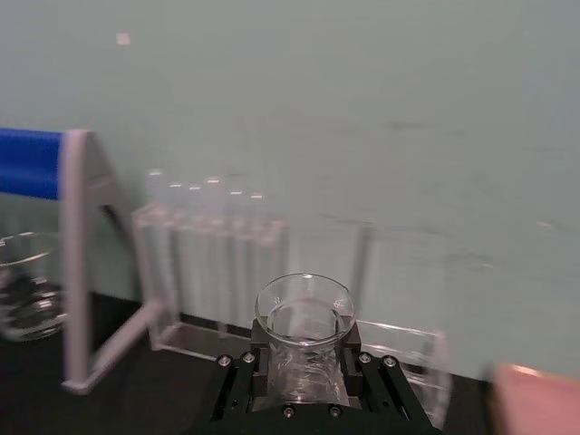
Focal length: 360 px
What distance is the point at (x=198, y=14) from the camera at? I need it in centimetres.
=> About 35.6 centimetres
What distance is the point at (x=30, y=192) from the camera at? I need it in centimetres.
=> About 37.2 centimetres
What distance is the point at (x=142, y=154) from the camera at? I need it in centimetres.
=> About 44.1 centimetres
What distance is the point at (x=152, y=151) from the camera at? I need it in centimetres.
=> About 43.5 centimetres
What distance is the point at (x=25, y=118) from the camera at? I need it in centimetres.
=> About 47.3 centimetres
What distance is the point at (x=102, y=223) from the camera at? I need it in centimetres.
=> About 50.5 centimetres
